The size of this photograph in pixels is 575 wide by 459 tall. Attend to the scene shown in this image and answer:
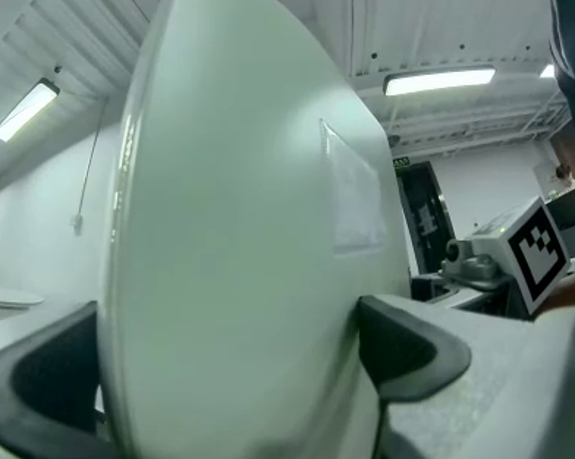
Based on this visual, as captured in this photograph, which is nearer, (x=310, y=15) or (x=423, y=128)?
(x=310, y=15)

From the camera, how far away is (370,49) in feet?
5.96

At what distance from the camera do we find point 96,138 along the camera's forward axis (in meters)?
1.41

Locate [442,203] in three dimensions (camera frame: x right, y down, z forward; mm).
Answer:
(3117, -440, 4154)

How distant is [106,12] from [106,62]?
48.4 centimetres

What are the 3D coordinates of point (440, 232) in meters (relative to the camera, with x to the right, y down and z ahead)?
(3.051, 0.127, 4.173)

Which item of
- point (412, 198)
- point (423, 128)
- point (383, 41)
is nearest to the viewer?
point (383, 41)

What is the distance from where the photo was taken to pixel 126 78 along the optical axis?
1.40 metres

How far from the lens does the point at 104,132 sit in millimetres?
1399

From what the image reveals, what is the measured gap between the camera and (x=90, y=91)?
1360 mm

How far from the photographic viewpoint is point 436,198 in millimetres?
4264

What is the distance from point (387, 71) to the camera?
7.023ft

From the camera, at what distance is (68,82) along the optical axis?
3.794 ft

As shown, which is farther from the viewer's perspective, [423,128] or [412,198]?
[412,198]

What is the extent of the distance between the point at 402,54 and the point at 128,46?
8.989 ft

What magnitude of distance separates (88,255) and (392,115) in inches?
152.87

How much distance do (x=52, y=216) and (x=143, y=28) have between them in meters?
1.87

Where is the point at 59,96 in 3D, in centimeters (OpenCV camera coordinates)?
(-225.4, -131.0, 122.8)

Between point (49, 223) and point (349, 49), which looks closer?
point (49, 223)

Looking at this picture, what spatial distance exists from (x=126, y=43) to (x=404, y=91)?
253.7cm

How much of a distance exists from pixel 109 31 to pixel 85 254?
1.79 m

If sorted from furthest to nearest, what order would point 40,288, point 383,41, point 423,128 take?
point 423,128 → point 383,41 → point 40,288

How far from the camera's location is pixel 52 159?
1.50 meters
